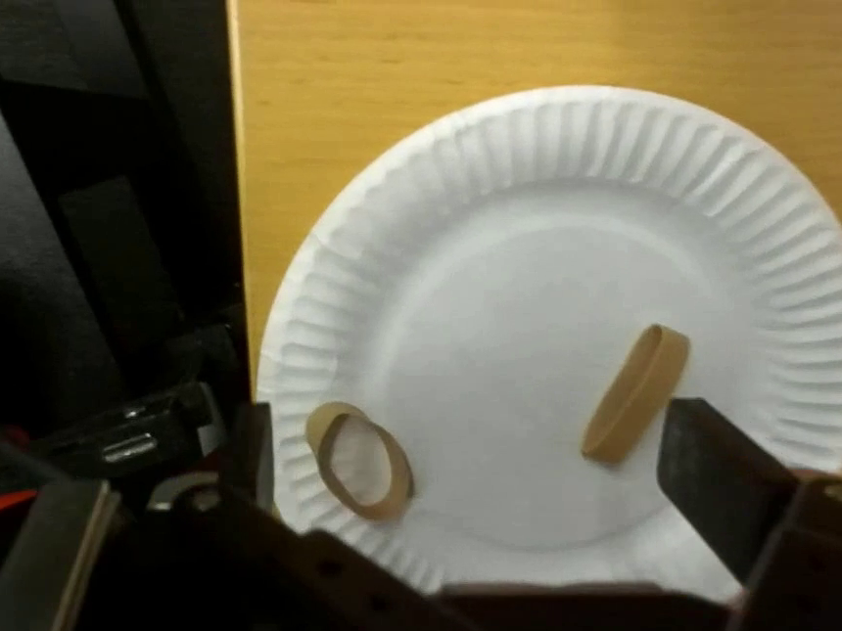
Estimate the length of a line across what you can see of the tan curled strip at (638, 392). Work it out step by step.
Actual size ≈ 5.7 cm
Edges: (599, 459), (676, 331)
Size in pixels = √((676 - 599)² + (459 - 331)²) = 149 px
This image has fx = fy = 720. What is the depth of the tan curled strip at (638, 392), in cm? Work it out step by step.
Depth = focal length × actual size / size in pixels = 720 × 5.7 / 149 = 27.5 cm
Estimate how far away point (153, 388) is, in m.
0.288
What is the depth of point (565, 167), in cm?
25.5
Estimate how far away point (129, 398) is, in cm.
27.8
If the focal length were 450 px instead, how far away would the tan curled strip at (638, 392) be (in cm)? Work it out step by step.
Depth = focal length × actual size / size in pixels = 450 × 5.7 / 149 = 17.2 cm
